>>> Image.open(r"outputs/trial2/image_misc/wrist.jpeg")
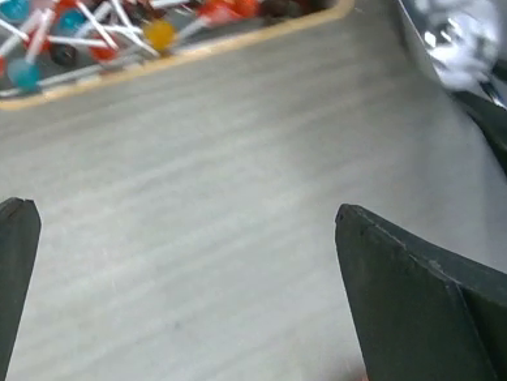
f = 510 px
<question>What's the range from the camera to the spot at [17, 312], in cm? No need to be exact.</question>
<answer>13 cm</answer>
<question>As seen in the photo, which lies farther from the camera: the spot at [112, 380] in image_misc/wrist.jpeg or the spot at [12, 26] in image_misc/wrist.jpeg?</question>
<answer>the spot at [112, 380] in image_misc/wrist.jpeg</answer>
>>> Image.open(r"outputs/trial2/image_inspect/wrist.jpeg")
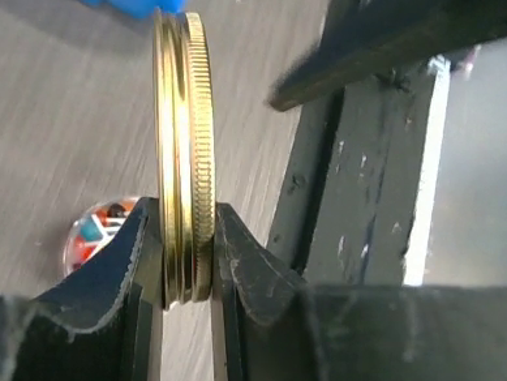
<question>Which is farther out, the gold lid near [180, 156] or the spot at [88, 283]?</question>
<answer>the gold lid near [180, 156]</answer>
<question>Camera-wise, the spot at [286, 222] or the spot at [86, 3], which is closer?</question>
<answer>the spot at [86, 3]</answer>
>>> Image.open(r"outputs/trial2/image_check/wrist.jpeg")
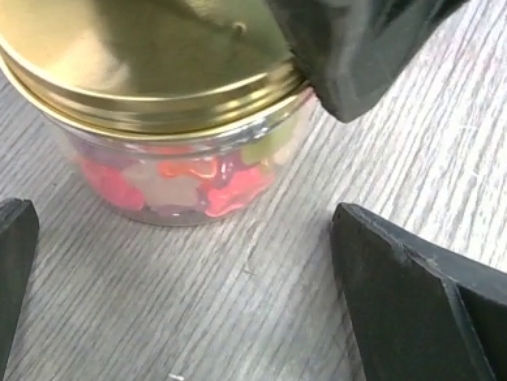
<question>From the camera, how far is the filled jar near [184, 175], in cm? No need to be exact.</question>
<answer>12 cm</answer>
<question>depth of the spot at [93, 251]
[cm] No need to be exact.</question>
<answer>15 cm</answer>
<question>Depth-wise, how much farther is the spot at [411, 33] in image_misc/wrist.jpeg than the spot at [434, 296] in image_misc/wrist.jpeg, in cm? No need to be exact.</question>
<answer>25 cm</answer>
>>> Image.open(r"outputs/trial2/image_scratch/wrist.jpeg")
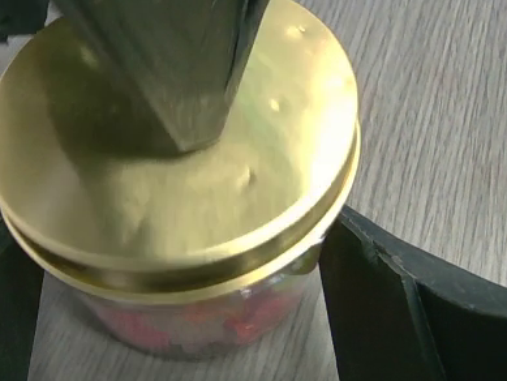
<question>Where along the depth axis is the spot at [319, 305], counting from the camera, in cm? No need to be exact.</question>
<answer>17 cm</answer>
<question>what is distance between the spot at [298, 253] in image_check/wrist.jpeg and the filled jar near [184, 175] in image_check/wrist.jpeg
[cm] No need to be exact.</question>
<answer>5 cm</answer>
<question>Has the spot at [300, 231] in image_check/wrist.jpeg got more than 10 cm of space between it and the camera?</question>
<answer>yes</answer>
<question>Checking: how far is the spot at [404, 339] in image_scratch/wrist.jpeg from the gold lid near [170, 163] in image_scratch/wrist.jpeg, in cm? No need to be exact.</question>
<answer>5 cm</answer>
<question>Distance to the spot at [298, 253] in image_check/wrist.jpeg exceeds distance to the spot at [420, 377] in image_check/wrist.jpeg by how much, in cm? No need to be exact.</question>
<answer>5 cm</answer>
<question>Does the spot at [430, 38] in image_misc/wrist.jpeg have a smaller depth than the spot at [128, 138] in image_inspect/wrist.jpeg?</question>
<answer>yes</answer>
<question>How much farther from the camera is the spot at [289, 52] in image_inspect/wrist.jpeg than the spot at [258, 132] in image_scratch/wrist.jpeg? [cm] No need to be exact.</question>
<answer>39 cm</answer>
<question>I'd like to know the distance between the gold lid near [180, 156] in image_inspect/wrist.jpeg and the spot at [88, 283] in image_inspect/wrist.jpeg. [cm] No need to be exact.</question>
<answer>3 cm</answer>
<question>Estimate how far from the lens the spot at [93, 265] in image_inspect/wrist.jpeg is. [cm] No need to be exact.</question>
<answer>9 cm</answer>
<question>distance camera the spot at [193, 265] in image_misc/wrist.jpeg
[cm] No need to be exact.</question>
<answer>33 cm</answer>
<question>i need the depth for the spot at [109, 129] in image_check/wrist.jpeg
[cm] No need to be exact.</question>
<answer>10 cm</answer>
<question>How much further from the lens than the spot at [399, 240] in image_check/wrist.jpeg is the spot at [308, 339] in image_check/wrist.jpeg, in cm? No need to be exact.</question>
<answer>3 cm</answer>
